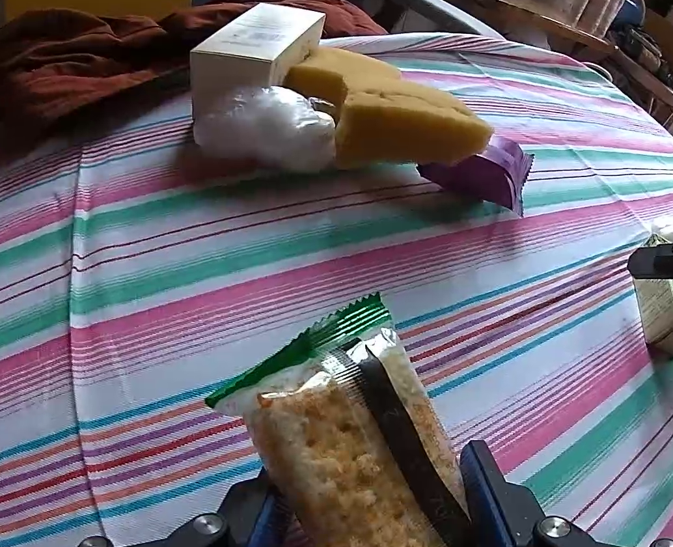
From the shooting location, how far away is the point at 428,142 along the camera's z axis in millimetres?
178

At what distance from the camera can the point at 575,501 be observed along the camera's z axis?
11.6 centimetres

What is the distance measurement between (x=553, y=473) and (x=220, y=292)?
151 millimetres

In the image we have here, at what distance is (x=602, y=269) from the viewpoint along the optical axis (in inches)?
8.13

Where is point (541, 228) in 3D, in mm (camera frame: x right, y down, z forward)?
(121, -31, 218)

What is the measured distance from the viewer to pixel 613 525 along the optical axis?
109 mm

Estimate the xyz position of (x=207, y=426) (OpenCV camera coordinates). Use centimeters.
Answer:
(-4.4, 4.9, 12.1)

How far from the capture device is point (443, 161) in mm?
185

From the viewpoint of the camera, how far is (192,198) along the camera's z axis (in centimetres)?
18.7

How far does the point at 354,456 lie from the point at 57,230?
0.177 m

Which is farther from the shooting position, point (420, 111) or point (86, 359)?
point (420, 111)

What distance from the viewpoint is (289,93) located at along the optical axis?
0.631 feet

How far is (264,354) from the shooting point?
0.142 meters

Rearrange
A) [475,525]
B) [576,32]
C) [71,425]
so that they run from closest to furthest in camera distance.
[475,525]
[71,425]
[576,32]

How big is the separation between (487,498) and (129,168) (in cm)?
22.3

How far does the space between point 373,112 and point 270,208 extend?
6.6 centimetres

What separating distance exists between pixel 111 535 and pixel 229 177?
6.65 inches

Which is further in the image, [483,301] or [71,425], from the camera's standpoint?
[483,301]

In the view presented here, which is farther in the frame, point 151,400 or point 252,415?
point 151,400

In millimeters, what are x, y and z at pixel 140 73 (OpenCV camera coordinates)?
(-139, -146, 234)

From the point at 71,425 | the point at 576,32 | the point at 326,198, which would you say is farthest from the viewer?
the point at 576,32

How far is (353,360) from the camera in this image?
9.9 cm

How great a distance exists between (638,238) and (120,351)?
32.8 centimetres
